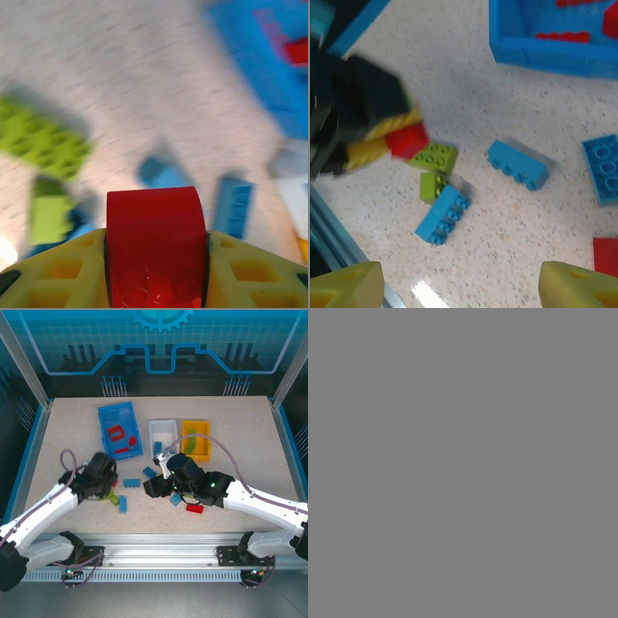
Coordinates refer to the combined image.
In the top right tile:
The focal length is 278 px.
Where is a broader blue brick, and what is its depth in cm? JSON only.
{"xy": [611, 169], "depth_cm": 25.6}
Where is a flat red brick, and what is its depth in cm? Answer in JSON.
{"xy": [616, 258], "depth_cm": 22.0}
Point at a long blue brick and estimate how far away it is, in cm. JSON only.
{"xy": [516, 164], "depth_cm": 28.1}
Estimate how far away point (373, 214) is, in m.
0.366
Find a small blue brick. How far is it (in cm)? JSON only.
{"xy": [441, 213], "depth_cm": 29.3}
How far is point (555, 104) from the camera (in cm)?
32.3
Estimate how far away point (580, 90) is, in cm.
31.8
